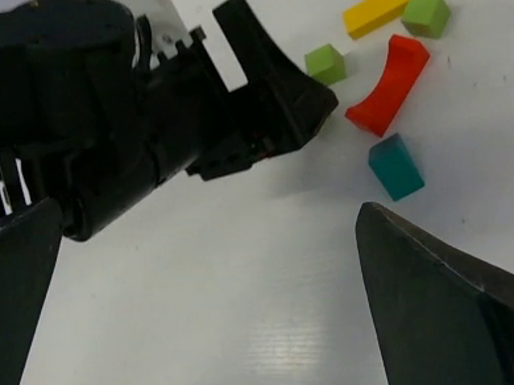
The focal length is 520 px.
After spinning the image a full circle, would the teal block at (396, 166) lie right or left of centre? Answer: Right
If a grasp were aimed at the exact centre of this view, on which side of the gripper would the red arch be, right or left? Answer: Right
Viewed upside down, would the red arch look lower in the photo than the teal block at (396, 166)? Answer: Yes
In a sideways sweep starting at the far right edge of the camera view, does the gripper line up with the red arch before or after its current spot? Answer: Before
